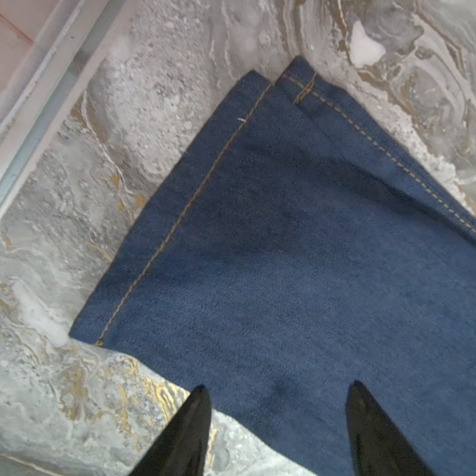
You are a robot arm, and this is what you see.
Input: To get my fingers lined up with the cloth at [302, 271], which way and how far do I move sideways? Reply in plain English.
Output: Lining my fingers up with the cloth takes a sideways move of 0.6 inches right.
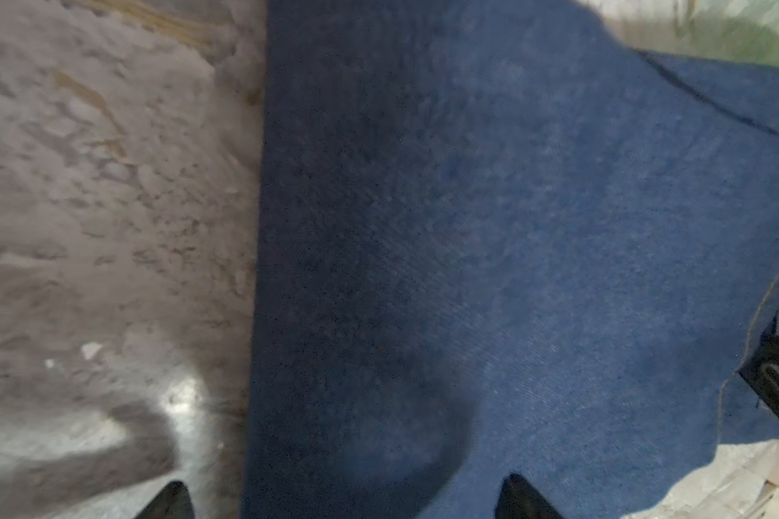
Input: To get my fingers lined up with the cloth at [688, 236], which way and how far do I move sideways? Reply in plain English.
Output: Lining my fingers up with the cloth takes a sideways move of 5.0 inches right.
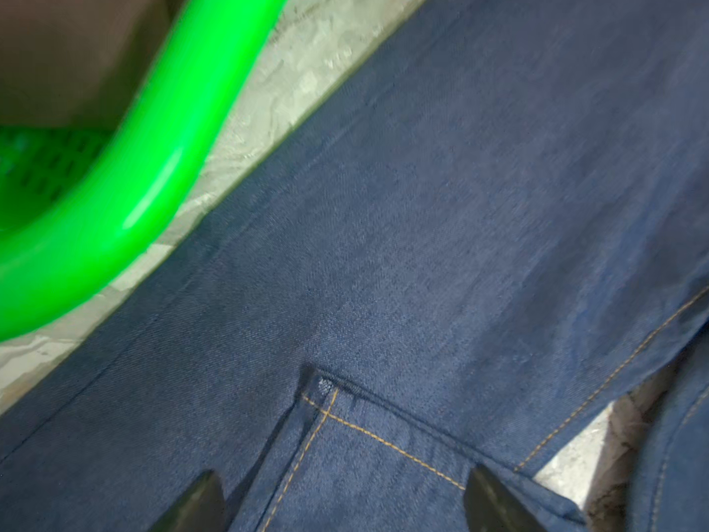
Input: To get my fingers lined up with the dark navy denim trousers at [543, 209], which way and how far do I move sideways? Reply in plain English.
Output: Lining my fingers up with the dark navy denim trousers takes a sideways move of 4.5 inches right.
